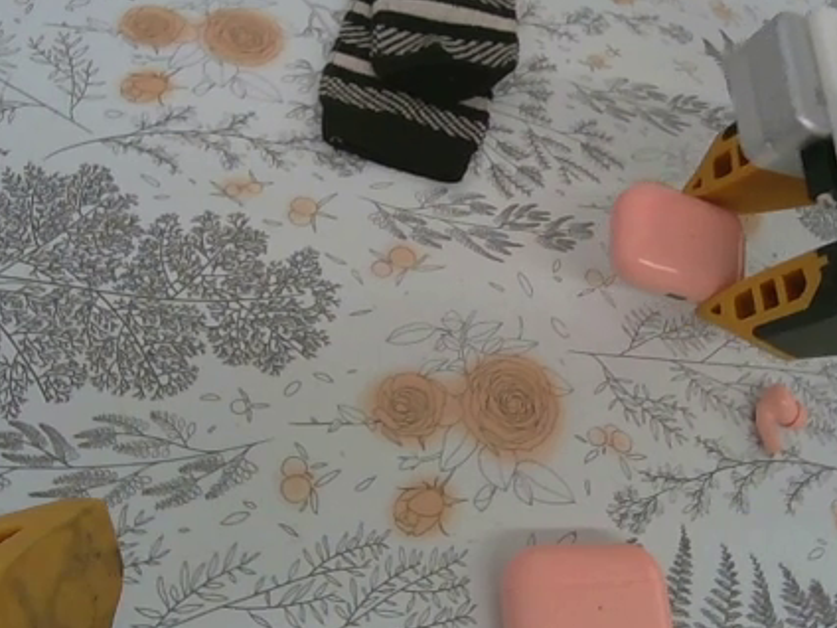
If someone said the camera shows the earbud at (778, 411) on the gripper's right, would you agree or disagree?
agree
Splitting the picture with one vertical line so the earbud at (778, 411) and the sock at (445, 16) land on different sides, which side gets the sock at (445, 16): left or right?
left
